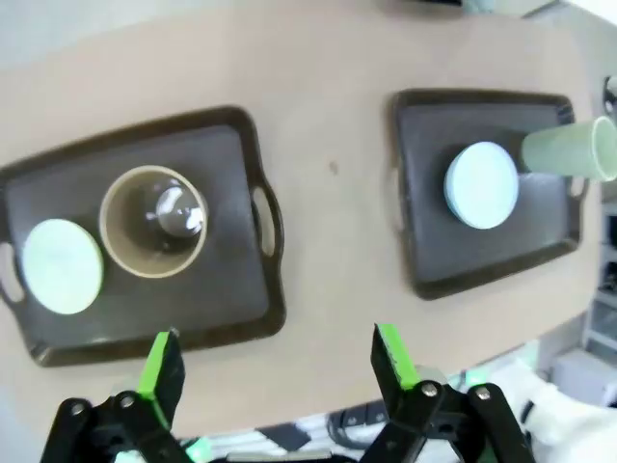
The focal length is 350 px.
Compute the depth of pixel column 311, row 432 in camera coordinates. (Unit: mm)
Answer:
658
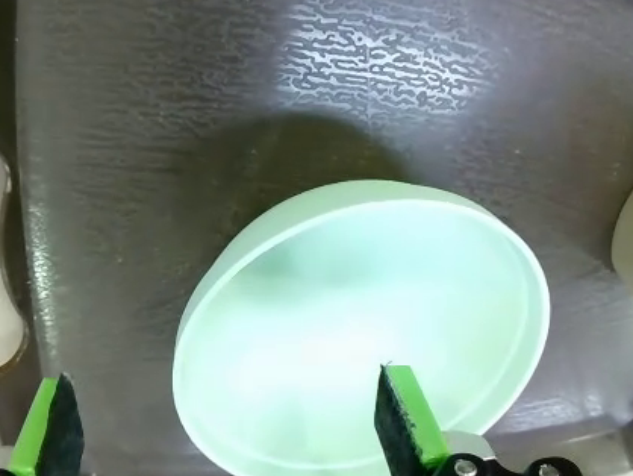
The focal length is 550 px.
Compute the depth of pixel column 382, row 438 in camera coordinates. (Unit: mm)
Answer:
133
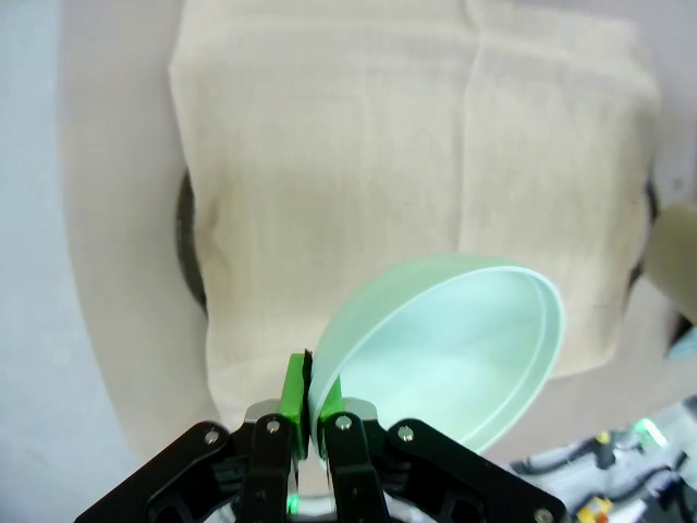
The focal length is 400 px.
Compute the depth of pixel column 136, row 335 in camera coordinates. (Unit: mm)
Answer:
305
